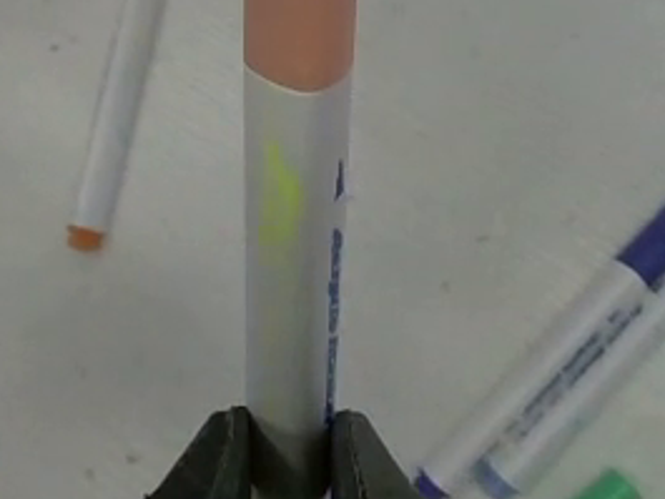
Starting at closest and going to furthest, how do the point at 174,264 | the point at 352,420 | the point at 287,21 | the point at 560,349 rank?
1. the point at 287,21
2. the point at 352,420
3. the point at 560,349
4. the point at 174,264

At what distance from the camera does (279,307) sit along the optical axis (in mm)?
119

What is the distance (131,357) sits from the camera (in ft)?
1.06

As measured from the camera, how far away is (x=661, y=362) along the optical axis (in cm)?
29.6

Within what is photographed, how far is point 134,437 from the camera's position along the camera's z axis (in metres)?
0.32

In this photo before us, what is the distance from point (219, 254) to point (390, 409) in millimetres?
75

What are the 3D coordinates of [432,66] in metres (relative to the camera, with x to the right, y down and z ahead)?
(0.032, -0.058, 0.320)

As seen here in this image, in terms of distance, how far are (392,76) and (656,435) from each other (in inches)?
5.41

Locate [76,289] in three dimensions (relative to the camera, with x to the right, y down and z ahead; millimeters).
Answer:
(-87, 14, 330)

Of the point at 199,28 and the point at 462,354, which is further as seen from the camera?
the point at 199,28

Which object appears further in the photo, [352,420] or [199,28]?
[199,28]

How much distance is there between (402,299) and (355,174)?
43mm

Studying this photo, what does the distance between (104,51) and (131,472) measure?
0.14 metres

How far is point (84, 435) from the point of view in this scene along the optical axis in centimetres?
32.3

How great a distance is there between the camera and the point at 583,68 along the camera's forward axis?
1.023 ft

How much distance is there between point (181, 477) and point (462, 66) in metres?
0.23

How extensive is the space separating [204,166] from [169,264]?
0.03 meters

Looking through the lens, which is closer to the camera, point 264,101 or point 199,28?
point 264,101

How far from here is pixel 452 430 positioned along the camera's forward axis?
30.4 centimetres

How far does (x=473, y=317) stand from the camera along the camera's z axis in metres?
0.31

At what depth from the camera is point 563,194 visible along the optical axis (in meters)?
0.31

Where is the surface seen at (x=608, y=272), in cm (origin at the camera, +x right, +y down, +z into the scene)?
(8.2, 0.7, 29.8)

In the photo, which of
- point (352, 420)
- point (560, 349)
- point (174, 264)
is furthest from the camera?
point (174, 264)
